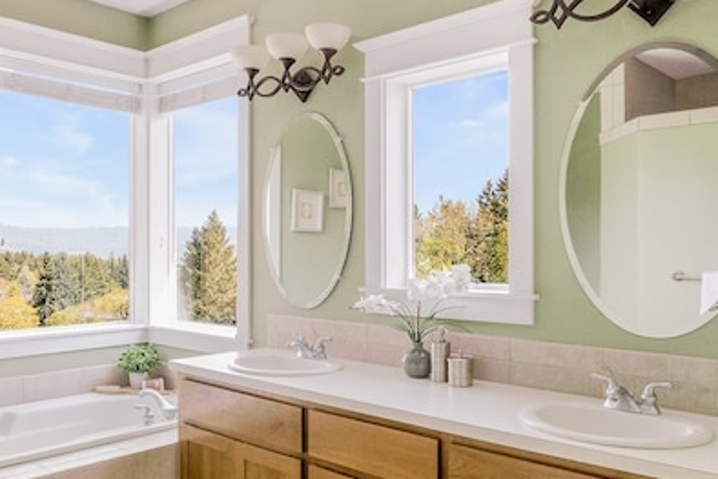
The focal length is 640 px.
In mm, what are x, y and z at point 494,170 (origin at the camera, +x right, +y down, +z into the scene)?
(528, -270, 2549)

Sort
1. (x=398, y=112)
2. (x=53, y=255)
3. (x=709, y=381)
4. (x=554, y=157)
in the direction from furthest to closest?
(x=53, y=255), (x=398, y=112), (x=554, y=157), (x=709, y=381)

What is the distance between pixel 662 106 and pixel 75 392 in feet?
10.5

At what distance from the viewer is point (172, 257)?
156 inches

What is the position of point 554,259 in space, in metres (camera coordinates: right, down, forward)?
(0.68, 0.07, 2.29)

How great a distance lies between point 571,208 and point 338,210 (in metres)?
1.09

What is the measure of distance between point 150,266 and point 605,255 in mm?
2736

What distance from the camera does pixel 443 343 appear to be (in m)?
2.39

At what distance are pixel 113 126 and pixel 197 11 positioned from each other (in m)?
0.88

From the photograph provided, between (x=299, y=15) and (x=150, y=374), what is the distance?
221 cm

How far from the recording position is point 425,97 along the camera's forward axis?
2.78m

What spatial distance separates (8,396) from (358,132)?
7.49 ft

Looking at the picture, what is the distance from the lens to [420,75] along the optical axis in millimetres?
2735

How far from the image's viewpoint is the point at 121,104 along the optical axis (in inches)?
152

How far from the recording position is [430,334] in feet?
8.44

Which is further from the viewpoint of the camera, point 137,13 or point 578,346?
point 137,13

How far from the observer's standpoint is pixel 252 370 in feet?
8.41

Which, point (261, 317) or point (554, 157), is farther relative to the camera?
point (261, 317)

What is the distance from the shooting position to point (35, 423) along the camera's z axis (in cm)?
323

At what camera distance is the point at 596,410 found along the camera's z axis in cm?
197

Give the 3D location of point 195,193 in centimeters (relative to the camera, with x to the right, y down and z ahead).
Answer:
(-98, -27, 383)

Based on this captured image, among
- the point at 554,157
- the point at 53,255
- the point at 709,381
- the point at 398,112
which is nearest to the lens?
the point at 709,381

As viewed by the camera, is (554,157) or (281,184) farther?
(281,184)
